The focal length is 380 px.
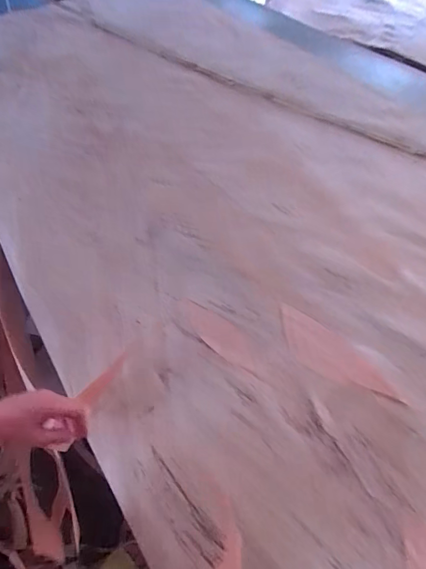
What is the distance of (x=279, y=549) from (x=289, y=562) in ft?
0.06

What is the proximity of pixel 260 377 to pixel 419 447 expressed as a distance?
243 millimetres

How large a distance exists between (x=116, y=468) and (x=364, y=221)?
25.32 inches

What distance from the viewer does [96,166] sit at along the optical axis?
907 mm

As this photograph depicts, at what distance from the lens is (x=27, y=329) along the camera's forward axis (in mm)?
932

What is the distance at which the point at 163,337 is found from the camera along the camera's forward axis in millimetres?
667

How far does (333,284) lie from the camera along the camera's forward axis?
69.7cm

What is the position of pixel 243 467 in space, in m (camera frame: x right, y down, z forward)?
(0.044, 0.258, 0.542)

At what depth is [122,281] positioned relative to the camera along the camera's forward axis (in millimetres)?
760

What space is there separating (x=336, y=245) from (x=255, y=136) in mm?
437

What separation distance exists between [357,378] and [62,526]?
0.69 meters

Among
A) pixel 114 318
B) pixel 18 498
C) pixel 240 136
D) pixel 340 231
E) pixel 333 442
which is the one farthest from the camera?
pixel 18 498

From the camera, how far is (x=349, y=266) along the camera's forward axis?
716 millimetres

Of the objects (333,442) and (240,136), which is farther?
(240,136)

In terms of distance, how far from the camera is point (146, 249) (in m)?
0.79

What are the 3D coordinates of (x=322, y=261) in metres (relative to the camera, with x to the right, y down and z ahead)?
(0.208, -0.043, 0.728)

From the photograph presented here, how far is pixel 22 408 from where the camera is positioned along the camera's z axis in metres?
0.50

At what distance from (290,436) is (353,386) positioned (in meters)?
0.13

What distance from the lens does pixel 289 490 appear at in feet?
1.69

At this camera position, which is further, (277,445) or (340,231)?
(340,231)

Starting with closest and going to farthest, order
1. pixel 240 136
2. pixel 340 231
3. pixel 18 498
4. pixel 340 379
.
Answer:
pixel 340 379 < pixel 340 231 < pixel 240 136 < pixel 18 498

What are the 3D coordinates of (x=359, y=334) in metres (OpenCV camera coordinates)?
(0.250, 0.085, 0.651)

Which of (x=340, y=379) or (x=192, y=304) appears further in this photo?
(x=192, y=304)
